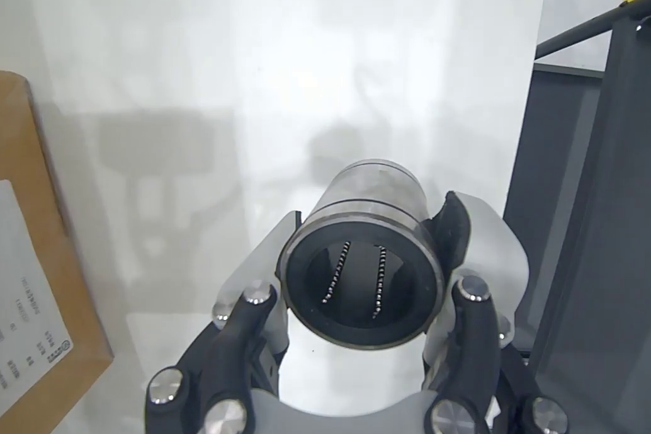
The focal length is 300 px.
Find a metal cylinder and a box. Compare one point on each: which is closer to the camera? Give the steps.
Metal cylinder: pixel (378, 203), depth ≈ 9.9 cm
Box: pixel (33, 346), depth ≈ 19.1 cm
Depths: 9.9 < 19.1
Closer: metal cylinder
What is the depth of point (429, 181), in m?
0.206
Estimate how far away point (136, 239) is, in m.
0.220
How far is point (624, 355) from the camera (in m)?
0.494
